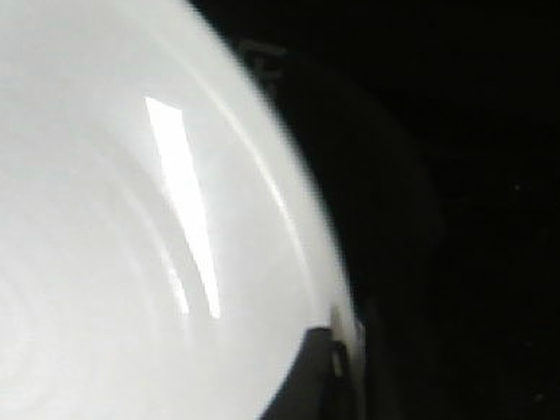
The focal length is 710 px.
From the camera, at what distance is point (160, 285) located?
0.143 m

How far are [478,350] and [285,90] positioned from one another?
0.268 ft

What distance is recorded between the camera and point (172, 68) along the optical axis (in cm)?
13.2

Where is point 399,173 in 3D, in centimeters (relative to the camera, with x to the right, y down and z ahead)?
(3.0, -0.9, 17.7)

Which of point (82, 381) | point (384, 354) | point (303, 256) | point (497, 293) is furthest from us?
point (497, 293)

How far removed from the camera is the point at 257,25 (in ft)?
0.611

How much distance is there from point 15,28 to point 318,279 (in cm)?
7.4

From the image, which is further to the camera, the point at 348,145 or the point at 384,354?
the point at 348,145

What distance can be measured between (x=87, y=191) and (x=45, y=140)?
1.3cm

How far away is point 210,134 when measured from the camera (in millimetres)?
133

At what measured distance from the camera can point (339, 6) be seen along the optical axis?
180mm

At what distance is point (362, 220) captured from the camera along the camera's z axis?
0.587ft

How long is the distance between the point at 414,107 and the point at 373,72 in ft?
0.046

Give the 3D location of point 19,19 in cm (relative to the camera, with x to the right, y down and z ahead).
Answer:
(-4.8, -3.6, 13.7)

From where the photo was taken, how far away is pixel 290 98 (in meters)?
0.184

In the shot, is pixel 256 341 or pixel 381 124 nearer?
pixel 256 341

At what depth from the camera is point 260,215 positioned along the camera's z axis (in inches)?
5.21

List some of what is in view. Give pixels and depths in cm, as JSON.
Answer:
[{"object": "plate", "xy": [57, 260], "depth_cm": 14.7}]
